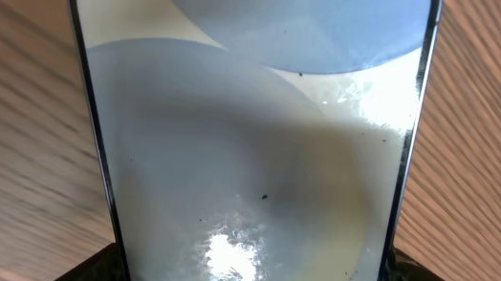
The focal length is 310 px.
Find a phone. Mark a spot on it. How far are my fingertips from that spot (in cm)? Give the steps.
Where the fingertips would meet: at (256, 261), depth ≈ 9.5 cm
Phone: at (256, 75), depth ≈ 7.0 cm
Forward = object depth − fingertip depth = 7.0 − 9.5 = -2.5 cm
Right of the fingertips ≈ 0.0 cm
Down from the fingertips ≈ -5.1 cm
Total distance = √(forward² + right² + down²) = √((-2.5)² + 0.0² + (-5.1)²) = 5.7 cm
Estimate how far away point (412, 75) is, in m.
0.068
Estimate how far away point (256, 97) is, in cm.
7.2
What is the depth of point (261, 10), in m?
0.065
